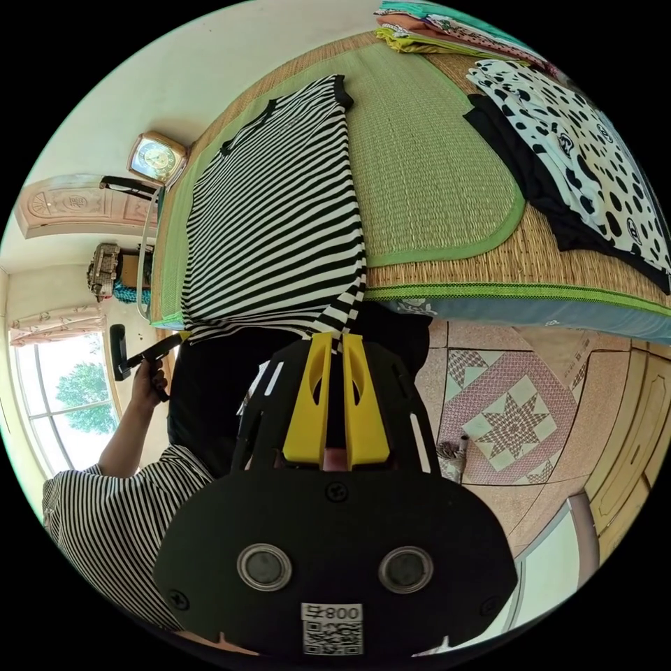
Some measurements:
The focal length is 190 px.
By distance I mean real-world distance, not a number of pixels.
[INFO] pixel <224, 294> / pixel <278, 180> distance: 221 mm
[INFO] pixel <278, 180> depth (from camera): 244 mm
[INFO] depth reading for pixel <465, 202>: 134 mm
